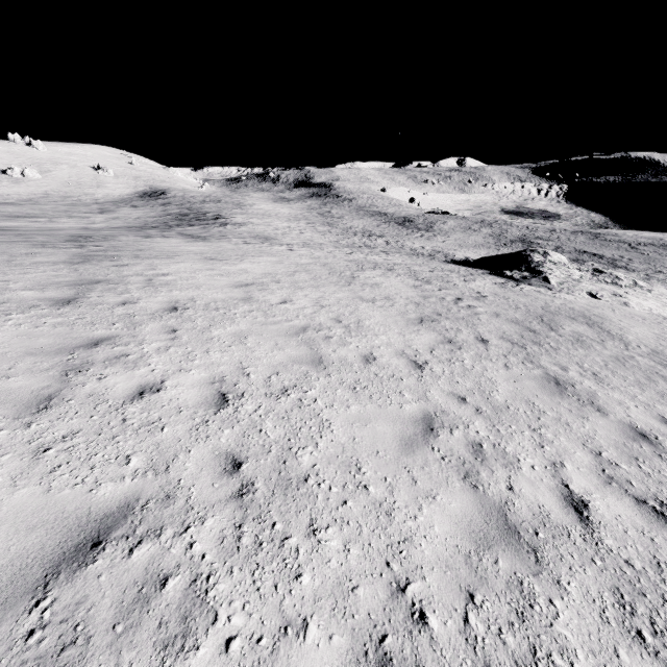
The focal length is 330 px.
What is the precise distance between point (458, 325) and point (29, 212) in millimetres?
59257

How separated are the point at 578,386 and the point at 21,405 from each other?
9943 millimetres

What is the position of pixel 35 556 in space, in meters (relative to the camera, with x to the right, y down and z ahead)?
(-2.37, 1.77, 2.66)

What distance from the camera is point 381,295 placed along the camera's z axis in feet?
42.7

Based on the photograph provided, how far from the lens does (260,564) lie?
2.87 metres

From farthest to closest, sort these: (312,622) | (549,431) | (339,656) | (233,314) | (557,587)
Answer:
(233,314) > (549,431) > (557,587) > (312,622) > (339,656)

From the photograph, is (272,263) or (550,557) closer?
(550,557)

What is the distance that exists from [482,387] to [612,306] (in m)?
17.6

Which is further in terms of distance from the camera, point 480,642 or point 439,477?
point 439,477

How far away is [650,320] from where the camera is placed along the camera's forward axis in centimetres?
1669

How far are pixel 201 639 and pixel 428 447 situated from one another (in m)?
3.30

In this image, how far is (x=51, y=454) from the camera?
3580 mm

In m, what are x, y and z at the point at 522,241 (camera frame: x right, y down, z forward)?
(28.25, -13.78, 49.81)

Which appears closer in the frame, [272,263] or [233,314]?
[233,314]

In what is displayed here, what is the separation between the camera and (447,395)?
20.3ft

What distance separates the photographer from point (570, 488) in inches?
171

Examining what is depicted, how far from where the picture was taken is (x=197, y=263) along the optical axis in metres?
13.4

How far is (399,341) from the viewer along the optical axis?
8477 millimetres

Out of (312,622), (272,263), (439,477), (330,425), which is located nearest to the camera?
(312,622)

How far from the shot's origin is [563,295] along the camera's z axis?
1994 cm

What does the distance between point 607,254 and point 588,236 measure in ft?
50.8

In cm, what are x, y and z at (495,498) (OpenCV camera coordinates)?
(194, 197, 398)

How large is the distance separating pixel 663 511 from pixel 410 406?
11.0 feet
